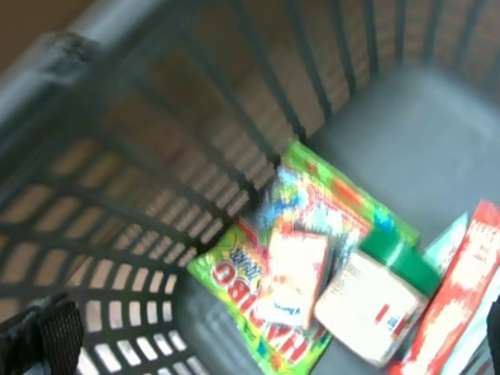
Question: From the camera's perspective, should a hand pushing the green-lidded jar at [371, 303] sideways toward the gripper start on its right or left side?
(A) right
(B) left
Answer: (A) right

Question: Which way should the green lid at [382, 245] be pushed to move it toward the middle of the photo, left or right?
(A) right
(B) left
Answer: (B) left

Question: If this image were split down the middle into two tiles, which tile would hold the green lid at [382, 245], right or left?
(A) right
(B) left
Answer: (A) right

